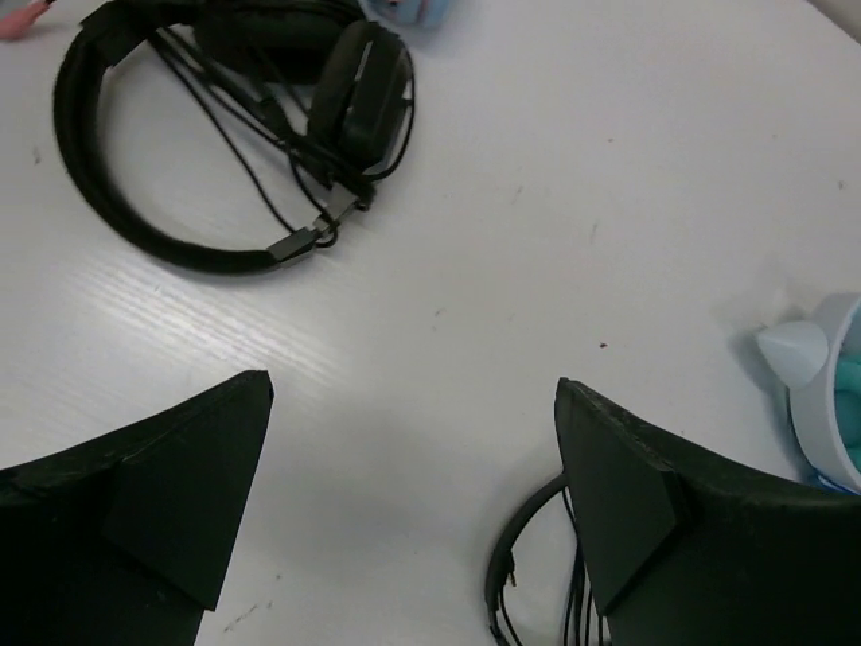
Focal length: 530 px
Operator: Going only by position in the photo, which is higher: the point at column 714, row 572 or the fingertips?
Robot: the fingertips
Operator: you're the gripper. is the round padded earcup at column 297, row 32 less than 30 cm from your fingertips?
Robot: yes
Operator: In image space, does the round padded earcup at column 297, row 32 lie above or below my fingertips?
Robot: above
